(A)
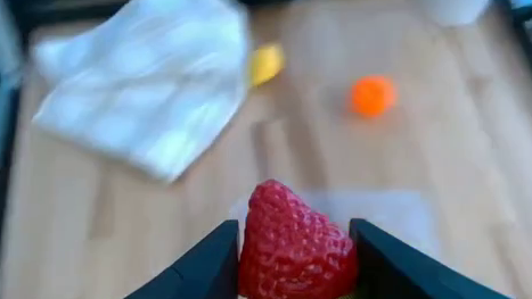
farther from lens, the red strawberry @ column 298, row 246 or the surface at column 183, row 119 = The surface at column 183, row 119.
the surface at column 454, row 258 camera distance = 42.3 centimeters.
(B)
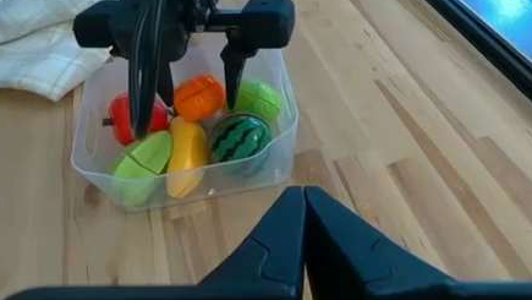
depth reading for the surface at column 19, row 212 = 39.8 centimeters.
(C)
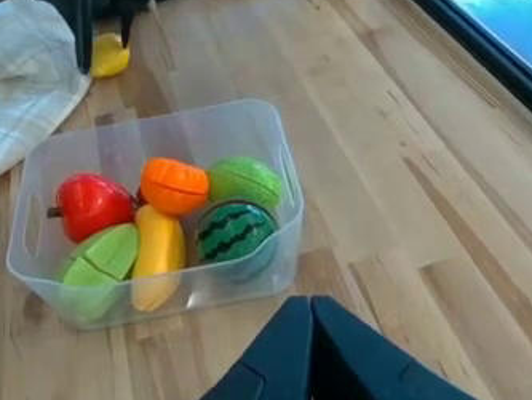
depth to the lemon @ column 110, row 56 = 58.9 centimeters.
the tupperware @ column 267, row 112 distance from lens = 42.1 centimeters.
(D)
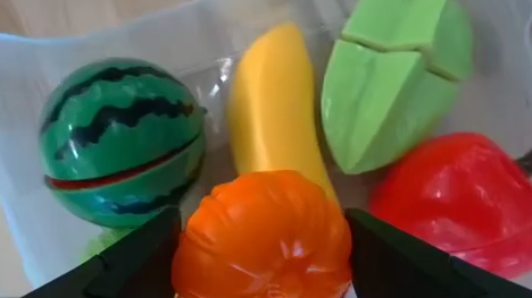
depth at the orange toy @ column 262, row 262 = 9.0 centimeters.
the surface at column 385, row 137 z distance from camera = 15.1 centimeters.
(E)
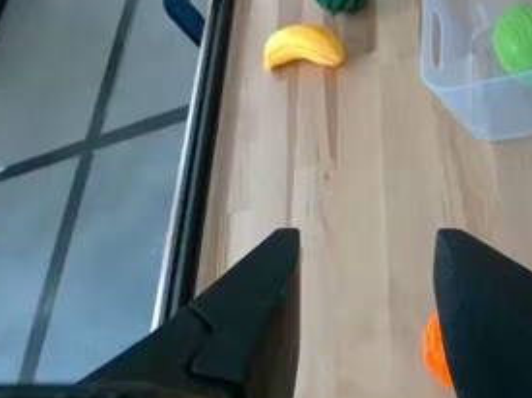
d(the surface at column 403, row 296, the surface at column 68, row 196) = 200.4 centimeters.
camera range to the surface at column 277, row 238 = 10.4 centimeters.
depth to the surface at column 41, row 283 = 214.6 centimeters.
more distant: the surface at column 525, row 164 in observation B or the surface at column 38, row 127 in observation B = The surface at column 38, row 127 in observation B.
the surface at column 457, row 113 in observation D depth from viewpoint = 19.4 centimeters.
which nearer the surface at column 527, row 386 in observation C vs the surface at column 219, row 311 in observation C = The surface at column 527, row 386 in observation C.
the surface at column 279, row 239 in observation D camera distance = 9.2 centimeters.
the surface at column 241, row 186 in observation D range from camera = 9.8 centimeters.
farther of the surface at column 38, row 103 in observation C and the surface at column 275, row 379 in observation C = The surface at column 38, row 103 in observation C.
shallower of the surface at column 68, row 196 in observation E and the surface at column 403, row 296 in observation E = The surface at column 403, row 296 in observation E.
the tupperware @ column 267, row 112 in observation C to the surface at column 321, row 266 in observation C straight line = 13.0 centimeters.
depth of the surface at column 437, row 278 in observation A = 6.8 centimeters.
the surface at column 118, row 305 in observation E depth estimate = 188.8 centimeters.
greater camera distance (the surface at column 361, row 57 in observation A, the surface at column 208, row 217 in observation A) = The surface at column 361, row 57 in observation A.
